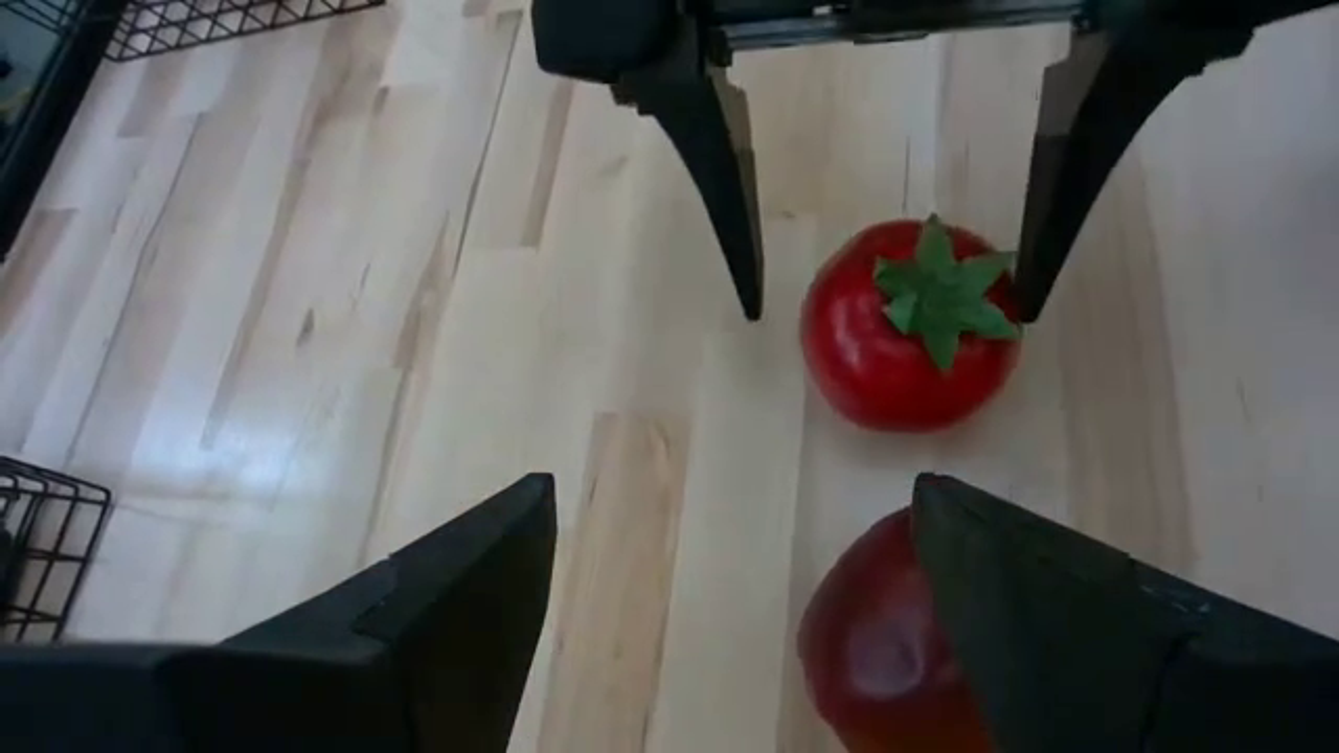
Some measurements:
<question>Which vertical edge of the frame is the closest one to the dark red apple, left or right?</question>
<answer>Right</answer>
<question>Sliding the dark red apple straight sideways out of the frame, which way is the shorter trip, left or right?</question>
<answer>Right</answer>
